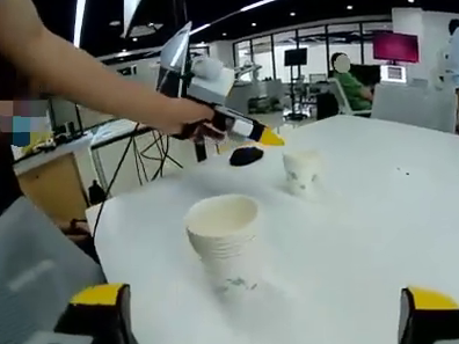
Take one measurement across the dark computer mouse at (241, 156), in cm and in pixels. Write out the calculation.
True size ≈ 9.0 cm
Edge pixels: (230, 158), (262, 154)
Size in the image = √((262 - 230)² + (158 - 154)²) = 32 px
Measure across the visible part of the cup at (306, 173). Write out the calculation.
True size ≈ 6.1 cm
Edge pixels: (286, 173), (319, 173)
Size in the image = 319 - 286 = 33 px
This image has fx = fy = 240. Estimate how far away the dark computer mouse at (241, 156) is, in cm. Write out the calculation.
Distance from the camera = focal length × true size / size in the image = 240 × 9.0 / 32 = 67.5 cm
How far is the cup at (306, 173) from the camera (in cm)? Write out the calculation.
Distance from the camera = focal length × true size / size in the image = 240 × 6.1 / 33 = 44.4 cm
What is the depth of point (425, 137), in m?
0.789
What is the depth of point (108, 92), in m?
0.293
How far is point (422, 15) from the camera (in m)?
3.109
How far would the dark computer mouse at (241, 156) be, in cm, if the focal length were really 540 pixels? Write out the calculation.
Distance from the camera = focal length × true size / size in the image = 540 × 9.0 / 32 = 151.9 cm
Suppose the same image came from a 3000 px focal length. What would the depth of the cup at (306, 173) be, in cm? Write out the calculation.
Distance from the camera = focal length × true size / size in the image = 3000 × 6.1 / 33 = 554.5 cm
